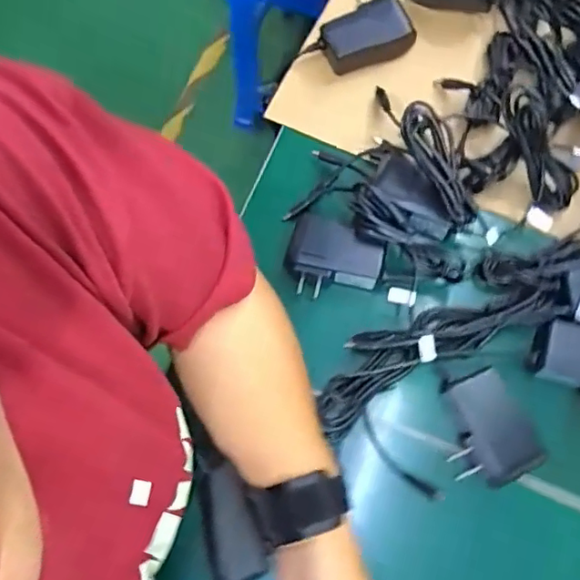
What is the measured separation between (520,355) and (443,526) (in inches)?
9.08

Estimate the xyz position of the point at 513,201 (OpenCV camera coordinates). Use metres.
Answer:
(0.173, -0.069, 0.441)

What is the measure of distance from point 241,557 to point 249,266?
0.582 feet

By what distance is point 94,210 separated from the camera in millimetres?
236

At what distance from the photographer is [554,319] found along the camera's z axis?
392mm

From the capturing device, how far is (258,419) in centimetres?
38.7

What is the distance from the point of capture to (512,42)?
47.3 centimetres

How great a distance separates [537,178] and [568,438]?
0.192 m

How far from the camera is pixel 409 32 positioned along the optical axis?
0.471 metres

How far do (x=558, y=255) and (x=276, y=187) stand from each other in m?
0.227

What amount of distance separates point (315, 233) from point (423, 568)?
340 mm

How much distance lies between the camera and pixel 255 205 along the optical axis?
0.483 metres

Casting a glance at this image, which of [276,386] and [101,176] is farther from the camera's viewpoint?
[276,386]

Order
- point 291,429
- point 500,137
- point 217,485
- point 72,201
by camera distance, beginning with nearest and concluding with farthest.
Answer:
1. point 72,201
2. point 217,485
3. point 291,429
4. point 500,137

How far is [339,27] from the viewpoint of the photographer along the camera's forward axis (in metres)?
0.462

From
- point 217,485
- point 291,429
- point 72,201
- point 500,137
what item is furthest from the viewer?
point 500,137

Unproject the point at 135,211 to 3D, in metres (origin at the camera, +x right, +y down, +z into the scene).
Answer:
(-0.072, -0.036, 0.263)

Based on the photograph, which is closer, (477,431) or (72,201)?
(72,201)

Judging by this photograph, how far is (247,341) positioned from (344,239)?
10.7cm

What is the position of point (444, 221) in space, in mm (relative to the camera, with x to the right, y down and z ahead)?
(113, -50, 416)

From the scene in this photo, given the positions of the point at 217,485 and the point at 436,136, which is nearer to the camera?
the point at 217,485

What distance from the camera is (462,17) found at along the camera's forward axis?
51.0 centimetres

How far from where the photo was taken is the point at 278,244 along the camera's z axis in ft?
1.507
